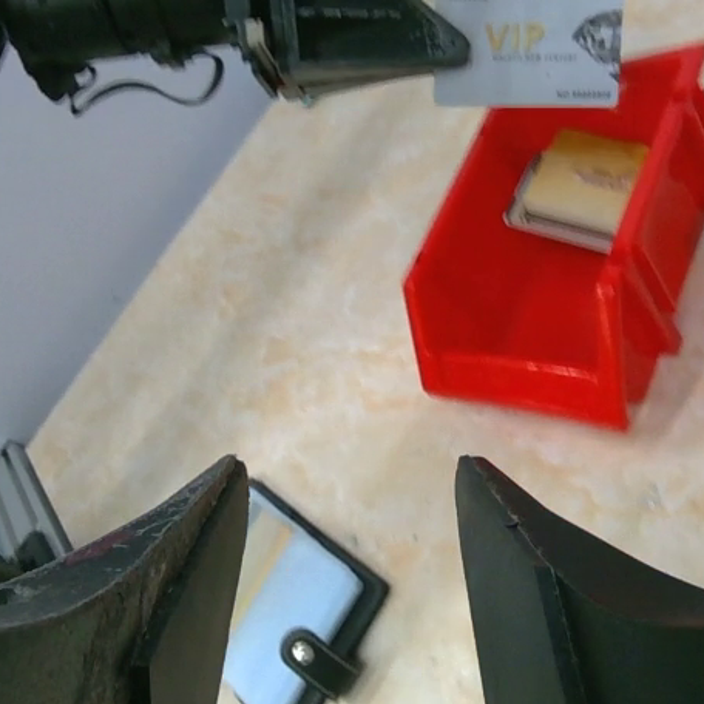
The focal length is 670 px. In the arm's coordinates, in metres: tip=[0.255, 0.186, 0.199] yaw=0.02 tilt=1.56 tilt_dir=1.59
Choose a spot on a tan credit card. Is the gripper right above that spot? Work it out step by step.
Tan credit card: pixel (578, 181)
Where the gripper would land: (636, 668)
Gap right in the picture: about 0.047 m (measured parallel to the ground, though from here the point appears left of the landing spot)
Gap up in the picture: about 0.234 m
Picture right, in the arm's axes = (cos(yaw), sin(yaw)) = (cos(0.02), sin(0.02)) = (1.000, 0.020)
Picture up, in the arm's axes = (-sin(yaw), cos(yaw)) = (-0.020, 1.000)
Move = gap right * picture right + gap up * picture up = 0.047 * (1.000, 0.020) + 0.234 * (-0.020, 1.000) = (0.042, 0.235) m
New position = tip + move = (0.255, 0.186) + (0.042, 0.235) = (0.297, 0.421) m
Length of the move = sqrt(0.042^2 + 0.235^2) = 0.239 m
Lined up (within 0.02 m)? 0.239 >= 0.02, so no
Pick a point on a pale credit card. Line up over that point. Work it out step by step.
Pale credit card: pixel (547, 42)
Where the gripper would land: (636, 668)
Gap right in the picture: about 0.064 m (measured parallel to the ground, though from here the point appears left of the landing spot)
Gap up in the picture: about 0.221 m
Picture right, in the arm's axes = (cos(yaw), sin(yaw)) = (cos(0.02), sin(0.02)) = (1.000, 0.020)
Picture up, in the arm's axes = (-sin(yaw), cos(yaw)) = (-0.020, 1.000)
Move = gap right * picture right + gap up * picture up = 0.064 * (1.000, 0.020) + 0.221 * (-0.020, 1.000) = (0.060, 0.222) m
New position = tip + move = (0.255, 0.186) + (0.060, 0.222) = (0.315, 0.408) m
Length of the move = sqrt(0.060^2 + 0.222^2) = 0.230 m
Lined up already (within 0.02 m)? 0.230 >= 0.02, so no
